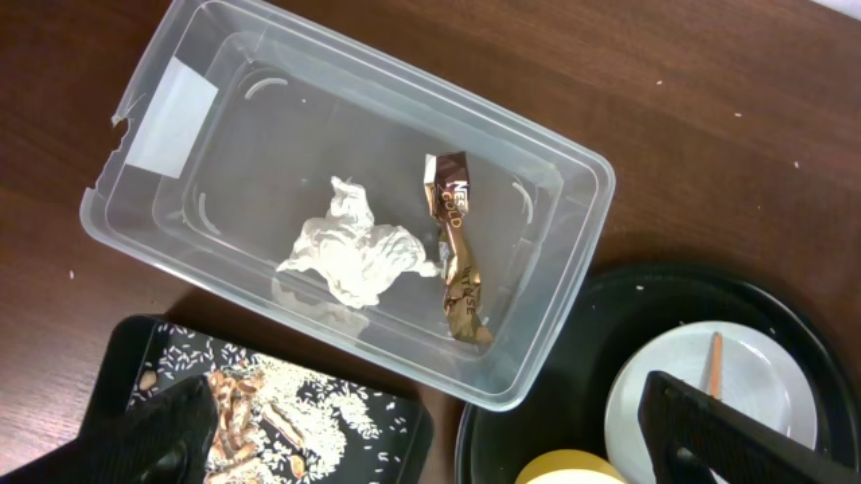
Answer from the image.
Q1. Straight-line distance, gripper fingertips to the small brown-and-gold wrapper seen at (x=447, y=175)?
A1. The separation between the fingertips and the small brown-and-gold wrapper measures 267 mm.

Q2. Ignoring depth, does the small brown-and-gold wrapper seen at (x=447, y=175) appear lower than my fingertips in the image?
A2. No.

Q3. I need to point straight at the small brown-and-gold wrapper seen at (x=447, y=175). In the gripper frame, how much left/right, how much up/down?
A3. The sideways and vertical offset from the gripper's axis to the small brown-and-gold wrapper seen at (x=447, y=175) is 12 mm to the right and 32 mm down.

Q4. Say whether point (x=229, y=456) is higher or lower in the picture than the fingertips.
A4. Point (x=229, y=456) is lower in the picture.

